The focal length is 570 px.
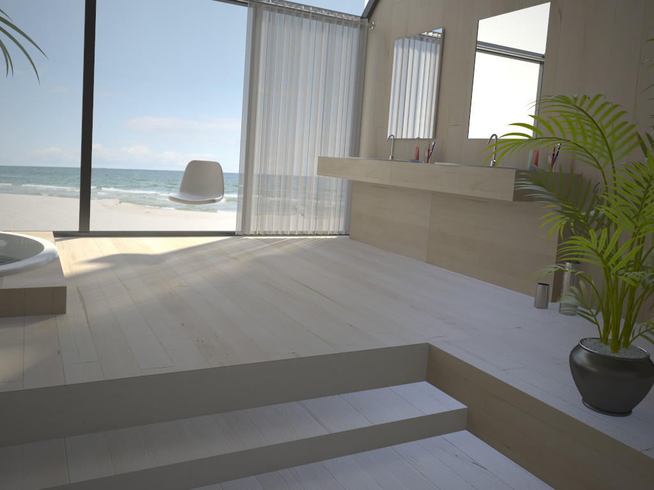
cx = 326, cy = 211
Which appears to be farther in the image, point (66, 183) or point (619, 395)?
point (66, 183)

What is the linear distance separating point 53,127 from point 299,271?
468 inches

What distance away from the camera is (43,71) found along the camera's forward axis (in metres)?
13.3

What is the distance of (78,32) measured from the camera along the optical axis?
44.5ft

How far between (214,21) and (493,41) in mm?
11954

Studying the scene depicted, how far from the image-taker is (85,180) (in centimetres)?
451

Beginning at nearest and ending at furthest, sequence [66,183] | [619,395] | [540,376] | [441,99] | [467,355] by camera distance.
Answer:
1. [619,395]
2. [540,376]
3. [467,355]
4. [441,99]
5. [66,183]

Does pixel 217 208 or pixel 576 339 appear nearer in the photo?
pixel 576 339

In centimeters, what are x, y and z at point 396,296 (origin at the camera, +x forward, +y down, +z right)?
(325, 49, 40)

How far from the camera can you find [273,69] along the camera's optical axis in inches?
196

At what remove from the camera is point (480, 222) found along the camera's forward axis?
390cm

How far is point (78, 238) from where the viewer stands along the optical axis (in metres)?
4.43

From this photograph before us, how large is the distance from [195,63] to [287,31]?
33.7ft

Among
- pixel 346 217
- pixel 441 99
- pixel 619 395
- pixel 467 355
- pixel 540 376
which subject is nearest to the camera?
pixel 619 395

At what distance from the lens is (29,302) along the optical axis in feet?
7.99

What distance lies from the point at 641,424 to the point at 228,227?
14.0 m

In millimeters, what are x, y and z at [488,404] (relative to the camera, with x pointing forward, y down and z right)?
(2132, 729, 608)

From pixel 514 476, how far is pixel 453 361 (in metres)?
0.49

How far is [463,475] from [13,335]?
68.8 inches

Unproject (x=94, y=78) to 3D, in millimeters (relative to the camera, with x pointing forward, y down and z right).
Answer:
(13819, -3253, -5675)

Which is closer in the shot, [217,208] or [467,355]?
[467,355]

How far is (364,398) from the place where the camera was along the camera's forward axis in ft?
7.36

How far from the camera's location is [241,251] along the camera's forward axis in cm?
436
